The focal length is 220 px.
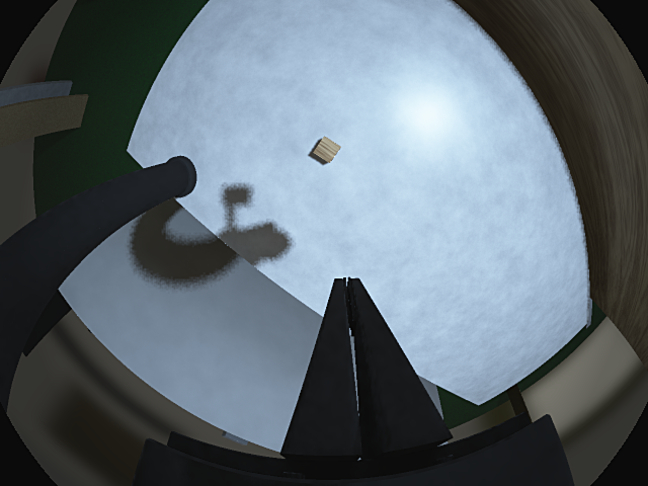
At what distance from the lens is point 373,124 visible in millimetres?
330

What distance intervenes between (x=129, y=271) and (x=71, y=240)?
0.41 metres

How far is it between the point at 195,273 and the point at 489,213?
30.26 inches

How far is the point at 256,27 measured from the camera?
0.26 m

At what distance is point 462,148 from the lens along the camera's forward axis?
32.4 centimetres

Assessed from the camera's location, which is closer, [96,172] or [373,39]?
[373,39]

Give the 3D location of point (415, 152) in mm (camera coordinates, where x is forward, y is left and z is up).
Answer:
(341, -157, 155)

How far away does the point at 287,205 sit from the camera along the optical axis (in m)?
0.41

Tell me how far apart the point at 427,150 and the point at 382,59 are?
178 mm

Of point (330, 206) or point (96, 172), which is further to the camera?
point (96, 172)

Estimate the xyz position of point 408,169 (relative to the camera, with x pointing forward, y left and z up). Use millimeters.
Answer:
(356, -146, 127)

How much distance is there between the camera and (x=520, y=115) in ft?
0.88

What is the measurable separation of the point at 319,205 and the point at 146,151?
17.20 inches

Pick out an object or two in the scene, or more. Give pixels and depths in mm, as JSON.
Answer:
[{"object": "block", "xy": [327, 149], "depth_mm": 329}]

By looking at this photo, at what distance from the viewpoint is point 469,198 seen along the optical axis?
1.184 feet

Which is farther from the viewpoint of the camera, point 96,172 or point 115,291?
point 96,172

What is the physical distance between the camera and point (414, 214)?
15.31 inches

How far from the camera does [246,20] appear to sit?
25.3 centimetres
